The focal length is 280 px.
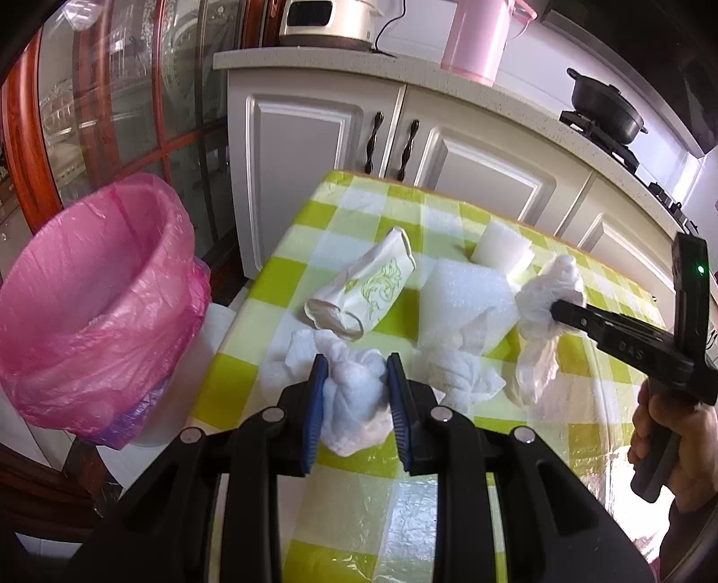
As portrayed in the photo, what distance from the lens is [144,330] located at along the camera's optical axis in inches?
5.23

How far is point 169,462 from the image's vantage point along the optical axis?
5.1cm

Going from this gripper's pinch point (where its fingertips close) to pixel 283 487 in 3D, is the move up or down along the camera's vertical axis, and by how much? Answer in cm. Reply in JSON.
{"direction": "down", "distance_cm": 8.7}

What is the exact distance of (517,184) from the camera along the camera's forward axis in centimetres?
42.1

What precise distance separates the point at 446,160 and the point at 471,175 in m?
0.053

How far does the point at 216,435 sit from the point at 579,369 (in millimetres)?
333

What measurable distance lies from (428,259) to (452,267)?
97 mm

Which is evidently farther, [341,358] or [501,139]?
[501,139]

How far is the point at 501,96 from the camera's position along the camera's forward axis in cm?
30.3

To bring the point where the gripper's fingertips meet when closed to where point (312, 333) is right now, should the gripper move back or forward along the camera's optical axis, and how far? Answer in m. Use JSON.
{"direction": "forward", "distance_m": 0.023}

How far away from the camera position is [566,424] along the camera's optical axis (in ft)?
0.604

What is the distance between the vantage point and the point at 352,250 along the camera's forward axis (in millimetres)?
288

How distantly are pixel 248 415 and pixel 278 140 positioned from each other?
52.9cm

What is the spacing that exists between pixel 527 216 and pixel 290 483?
565mm

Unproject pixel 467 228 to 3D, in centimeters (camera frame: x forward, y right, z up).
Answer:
(35.6, 15.3, 9.3)

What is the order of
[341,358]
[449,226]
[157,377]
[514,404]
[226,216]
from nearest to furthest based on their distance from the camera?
[341,358]
[157,377]
[514,404]
[449,226]
[226,216]

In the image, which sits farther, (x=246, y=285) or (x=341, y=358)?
(x=246, y=285)

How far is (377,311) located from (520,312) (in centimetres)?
13.3

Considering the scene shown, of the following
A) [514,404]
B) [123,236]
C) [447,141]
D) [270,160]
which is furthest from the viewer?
[270,160]

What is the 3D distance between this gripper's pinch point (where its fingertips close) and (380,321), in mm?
106

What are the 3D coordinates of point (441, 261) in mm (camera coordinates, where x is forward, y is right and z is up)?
(208, 65, 26)

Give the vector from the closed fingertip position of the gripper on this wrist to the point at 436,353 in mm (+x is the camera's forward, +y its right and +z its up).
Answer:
(51, 54, -5)

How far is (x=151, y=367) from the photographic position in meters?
0.148

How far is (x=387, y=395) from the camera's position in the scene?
0.109m

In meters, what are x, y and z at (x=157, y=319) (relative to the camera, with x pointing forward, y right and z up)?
(0.142, -0.128, -0.016)

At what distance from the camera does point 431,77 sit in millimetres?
320

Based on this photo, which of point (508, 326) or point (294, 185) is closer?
point (508, 326)
